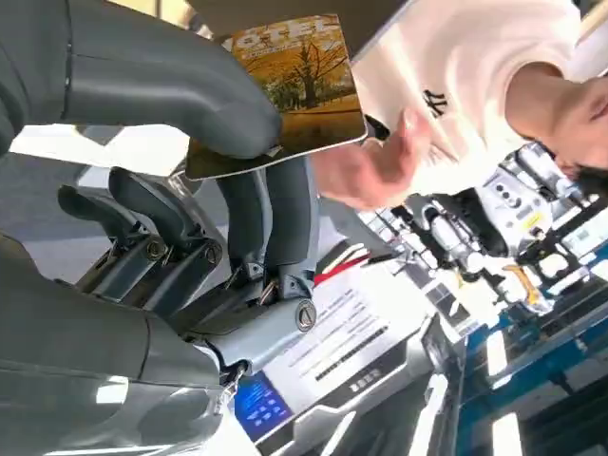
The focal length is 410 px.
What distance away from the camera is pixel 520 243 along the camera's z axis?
75.50 inches

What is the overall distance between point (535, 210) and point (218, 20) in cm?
193.5

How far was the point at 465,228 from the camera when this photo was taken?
2019 mm

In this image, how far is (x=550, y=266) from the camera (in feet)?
6.483

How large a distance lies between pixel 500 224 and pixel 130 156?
175.5 cm

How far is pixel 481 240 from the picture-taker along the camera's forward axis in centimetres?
200.0

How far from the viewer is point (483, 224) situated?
1989 mm

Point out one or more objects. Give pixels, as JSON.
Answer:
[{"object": "card", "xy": [293, 90]}]

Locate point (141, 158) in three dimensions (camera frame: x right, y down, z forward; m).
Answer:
(-0.256, -0.110, 0.629)

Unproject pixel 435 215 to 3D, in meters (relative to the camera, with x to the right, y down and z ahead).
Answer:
(0.624, -0.061, 2.010)

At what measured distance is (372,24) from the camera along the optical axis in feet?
1.012

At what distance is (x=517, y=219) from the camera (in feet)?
6.345

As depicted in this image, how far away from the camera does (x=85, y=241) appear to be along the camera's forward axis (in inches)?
80.61
